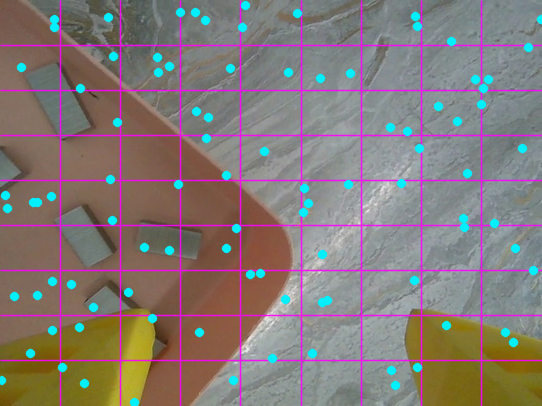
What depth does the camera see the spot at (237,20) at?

About 139 mm.

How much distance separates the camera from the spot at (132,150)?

About 136 mm.

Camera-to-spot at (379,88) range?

About 157 mm.

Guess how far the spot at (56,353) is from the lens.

About 71 mm.

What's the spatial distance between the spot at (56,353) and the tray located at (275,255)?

About 73 mm.

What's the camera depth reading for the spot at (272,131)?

About 149 mm.

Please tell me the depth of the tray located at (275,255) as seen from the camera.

About 124 mm.

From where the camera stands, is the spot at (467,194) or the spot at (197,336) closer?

The spot at (197,336).

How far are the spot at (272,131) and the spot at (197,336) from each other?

About 95 mm.

